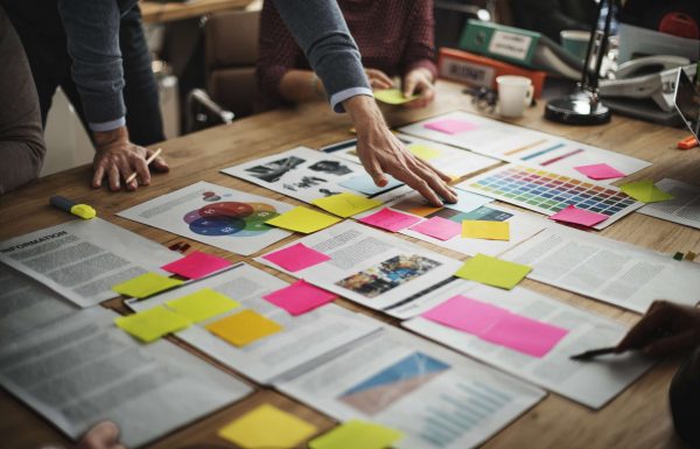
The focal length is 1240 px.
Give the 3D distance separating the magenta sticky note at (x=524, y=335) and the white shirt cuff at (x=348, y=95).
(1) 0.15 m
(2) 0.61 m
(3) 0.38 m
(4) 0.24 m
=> 2
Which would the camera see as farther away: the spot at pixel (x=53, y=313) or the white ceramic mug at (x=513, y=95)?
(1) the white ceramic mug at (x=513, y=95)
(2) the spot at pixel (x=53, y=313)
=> 1
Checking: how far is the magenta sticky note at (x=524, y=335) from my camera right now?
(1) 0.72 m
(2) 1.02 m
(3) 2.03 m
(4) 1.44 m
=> 4
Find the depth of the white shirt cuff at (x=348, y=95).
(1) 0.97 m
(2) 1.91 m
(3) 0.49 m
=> 2
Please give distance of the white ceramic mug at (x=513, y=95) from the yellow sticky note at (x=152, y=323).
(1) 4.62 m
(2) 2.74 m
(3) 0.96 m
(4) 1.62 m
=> 3
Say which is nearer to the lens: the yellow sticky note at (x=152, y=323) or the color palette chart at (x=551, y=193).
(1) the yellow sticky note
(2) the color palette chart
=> 1
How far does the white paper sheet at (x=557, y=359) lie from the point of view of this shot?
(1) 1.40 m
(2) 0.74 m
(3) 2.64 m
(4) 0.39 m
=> 1
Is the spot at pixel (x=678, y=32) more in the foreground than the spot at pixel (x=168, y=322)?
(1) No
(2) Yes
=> 1
